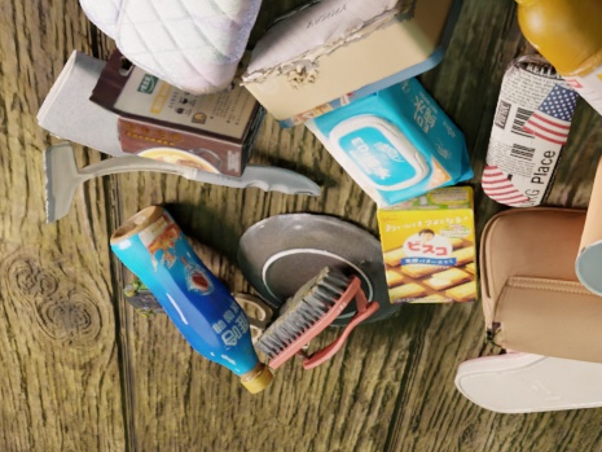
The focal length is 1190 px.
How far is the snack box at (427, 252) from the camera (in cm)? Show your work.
Edges: (438, 188), (437, 303)
Physical size ~ 10.8 cm
Size in the image = sqrt((438 - 437)**2 + (303 - 188)**2) = 115 px
Depth = focal length * physical size / size in the image = 1190 * 10.8 / 115 = 111.8 cm
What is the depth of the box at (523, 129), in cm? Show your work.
Edges: (544, 58), (506, 205)
Physical size ~ 12.7 cm
Size in the image = sqrt((544 - 506)**2 + (205 - 58)**2) = 152 px
Depth = focal length * physical size / size in the image = 1190 * 12.7 / 152 = 99.4 cm
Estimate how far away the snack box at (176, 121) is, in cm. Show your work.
Edges: (91, 93), (253, 140)
Physical size ~ 13.8 cm
Size in the image = sqrt((253 - 91)**2 + (140 - 93)**2) = 169 px
Depth = focal length * physical size / size in the image = 1190 * 13.8 / 169 = 97.2 cm
